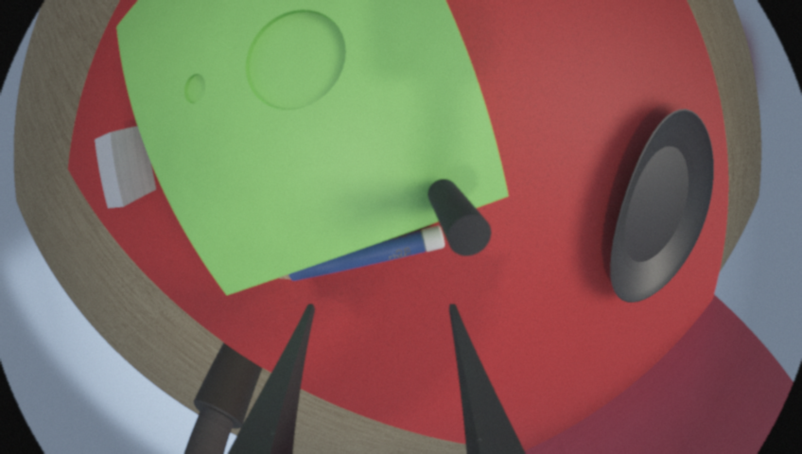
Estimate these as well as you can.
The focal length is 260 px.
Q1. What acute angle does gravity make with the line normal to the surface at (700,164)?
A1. 28 degrees

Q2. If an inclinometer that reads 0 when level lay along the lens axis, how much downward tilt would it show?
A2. 65 degrees

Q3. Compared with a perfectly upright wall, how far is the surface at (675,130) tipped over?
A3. 63 degrees

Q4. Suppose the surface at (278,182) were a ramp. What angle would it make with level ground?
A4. 0 degrees

